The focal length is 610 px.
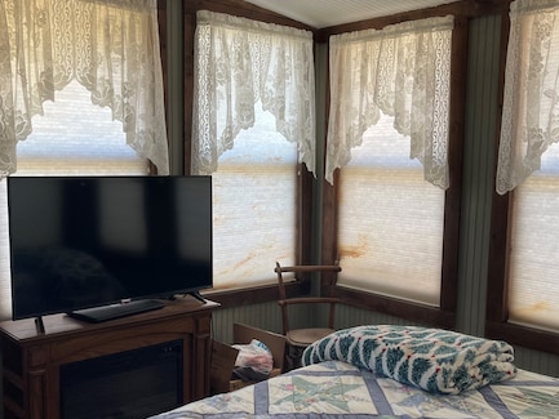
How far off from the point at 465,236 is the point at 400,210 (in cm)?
48

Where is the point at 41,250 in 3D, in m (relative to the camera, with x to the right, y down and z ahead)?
(-1.05, 0.18, 2.67)

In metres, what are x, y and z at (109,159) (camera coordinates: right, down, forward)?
(-0.91, -0.27, 3.26)

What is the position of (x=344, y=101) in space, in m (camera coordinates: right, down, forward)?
(0.43, -0.71, 4.01)

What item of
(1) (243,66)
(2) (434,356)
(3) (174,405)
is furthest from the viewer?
(1) (243,66)

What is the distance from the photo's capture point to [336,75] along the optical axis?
4.05 metres

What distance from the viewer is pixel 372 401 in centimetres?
201

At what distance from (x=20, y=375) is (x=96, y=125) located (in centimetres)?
130

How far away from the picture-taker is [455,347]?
7.14 ft

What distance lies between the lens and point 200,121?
3.57 m

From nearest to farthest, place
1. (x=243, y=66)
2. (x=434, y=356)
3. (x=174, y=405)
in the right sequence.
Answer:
(x=434, y=356) → (x=174, y=405) → (x=243, y=66)

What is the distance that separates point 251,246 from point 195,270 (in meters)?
0.81

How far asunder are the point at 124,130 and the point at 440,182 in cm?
179

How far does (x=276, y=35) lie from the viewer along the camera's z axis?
390cm

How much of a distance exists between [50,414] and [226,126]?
1.87m

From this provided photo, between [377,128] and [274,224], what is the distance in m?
0.95

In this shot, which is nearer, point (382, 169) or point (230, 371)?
point (230, 371)

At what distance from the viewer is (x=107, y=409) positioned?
2901 millimetres

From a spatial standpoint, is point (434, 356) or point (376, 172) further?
point (376, 172)

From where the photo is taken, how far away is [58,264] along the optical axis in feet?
8.93

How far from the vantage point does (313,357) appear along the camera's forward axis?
2560 mm

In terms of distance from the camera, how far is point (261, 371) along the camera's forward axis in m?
3.43

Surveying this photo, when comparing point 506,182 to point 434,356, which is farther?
point 506,182
